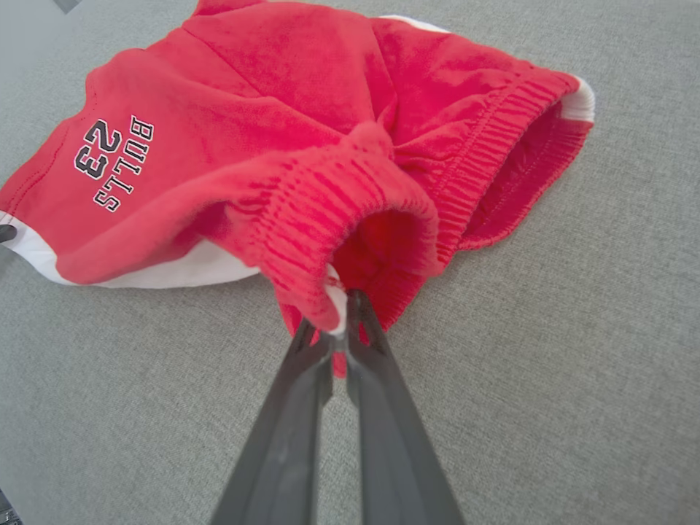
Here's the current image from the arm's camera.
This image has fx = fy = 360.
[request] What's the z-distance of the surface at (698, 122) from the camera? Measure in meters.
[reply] Close to 0.154 m.
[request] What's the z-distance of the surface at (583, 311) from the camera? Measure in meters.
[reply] Close to 0.131 m.
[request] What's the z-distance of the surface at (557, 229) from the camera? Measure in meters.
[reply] Close to 0.145 m.
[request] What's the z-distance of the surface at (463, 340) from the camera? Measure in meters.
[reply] Close to 0.137 m.
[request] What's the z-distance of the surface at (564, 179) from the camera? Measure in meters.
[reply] Close to 0.154 m.
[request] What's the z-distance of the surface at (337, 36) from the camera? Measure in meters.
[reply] Close to 0.166 m.
